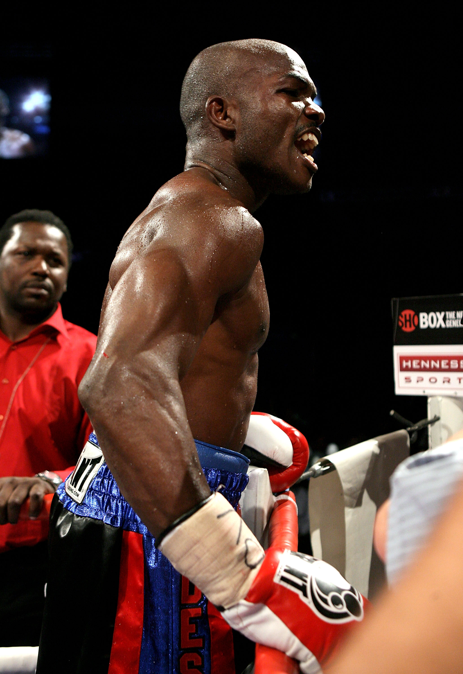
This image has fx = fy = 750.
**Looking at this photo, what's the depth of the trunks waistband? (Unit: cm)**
107.0

